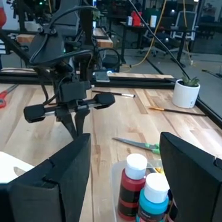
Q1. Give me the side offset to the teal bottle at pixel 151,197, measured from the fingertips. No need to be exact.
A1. Maybe 4 cm to the right.

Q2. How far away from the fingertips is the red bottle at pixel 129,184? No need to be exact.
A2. 16 cm away.

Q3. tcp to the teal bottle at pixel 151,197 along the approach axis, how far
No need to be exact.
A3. Around 8 cm to go.

